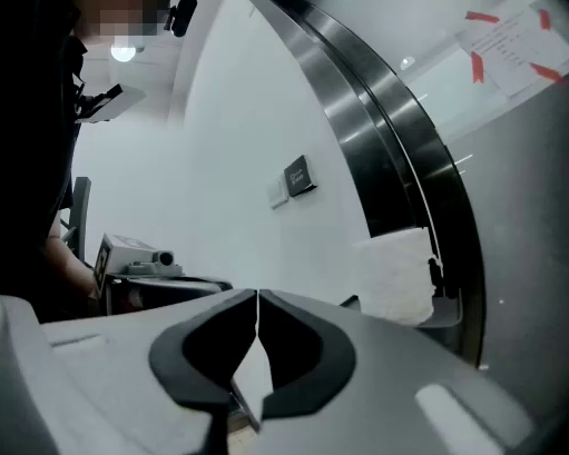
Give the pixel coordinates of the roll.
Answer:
(396,275)

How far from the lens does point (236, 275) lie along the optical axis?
80.3 centimetres

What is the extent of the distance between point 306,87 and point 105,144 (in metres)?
3.484

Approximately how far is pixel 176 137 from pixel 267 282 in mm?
3198

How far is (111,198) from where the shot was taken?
1.707 m

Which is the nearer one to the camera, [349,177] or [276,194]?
[349,177]

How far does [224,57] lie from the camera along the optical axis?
0.910m

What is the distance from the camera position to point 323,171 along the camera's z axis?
405 millimetres

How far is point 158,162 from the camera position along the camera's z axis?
7.148ft

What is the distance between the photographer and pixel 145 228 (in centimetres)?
193.8

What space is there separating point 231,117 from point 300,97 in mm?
560

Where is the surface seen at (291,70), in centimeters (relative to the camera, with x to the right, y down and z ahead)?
(4.4, -53.3, 43.9)

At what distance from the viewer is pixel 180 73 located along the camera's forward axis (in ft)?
6.734

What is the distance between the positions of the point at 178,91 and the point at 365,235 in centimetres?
415.6

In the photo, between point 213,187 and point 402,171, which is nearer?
point 402,171

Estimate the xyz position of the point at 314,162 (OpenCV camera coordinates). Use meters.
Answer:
(0.082, -0.167, 0.423)

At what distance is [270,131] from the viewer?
0.556 metres

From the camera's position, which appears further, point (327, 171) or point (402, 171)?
point (327, 171)
